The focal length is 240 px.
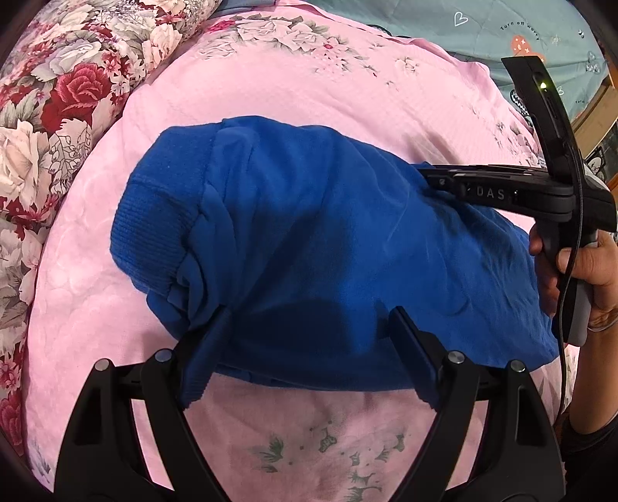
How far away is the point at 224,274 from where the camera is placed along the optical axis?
9.9 cm

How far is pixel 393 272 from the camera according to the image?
0.419 feet

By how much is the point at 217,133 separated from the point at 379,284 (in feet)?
0.387

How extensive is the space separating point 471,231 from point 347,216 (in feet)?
0.423

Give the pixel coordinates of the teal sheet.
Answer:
(482, 23)

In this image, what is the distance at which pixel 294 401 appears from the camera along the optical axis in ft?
0.341

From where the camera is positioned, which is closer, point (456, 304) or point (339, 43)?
point (456, 304)

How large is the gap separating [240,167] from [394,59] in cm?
40.7

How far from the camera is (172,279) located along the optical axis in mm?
84

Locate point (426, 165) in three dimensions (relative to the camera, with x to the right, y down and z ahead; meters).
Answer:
(0.112, -0.076, 0.197)

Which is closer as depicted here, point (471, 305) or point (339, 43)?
point (471, 305)

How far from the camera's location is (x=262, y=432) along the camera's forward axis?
9.3cm

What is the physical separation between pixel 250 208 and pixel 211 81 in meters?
0.208

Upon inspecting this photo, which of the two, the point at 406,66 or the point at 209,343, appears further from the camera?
the point at 406,66

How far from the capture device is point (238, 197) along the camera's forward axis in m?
0.105

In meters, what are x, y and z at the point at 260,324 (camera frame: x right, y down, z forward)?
(-0.023, 0.036, 0.105)

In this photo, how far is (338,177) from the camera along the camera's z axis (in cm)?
12.9

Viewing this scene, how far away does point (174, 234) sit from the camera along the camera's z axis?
0.082 metres
